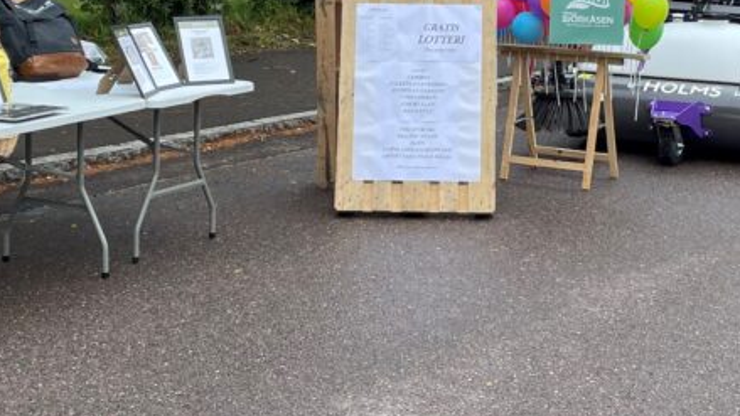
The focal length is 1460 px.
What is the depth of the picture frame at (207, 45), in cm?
707.0
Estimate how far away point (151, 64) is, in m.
6.65
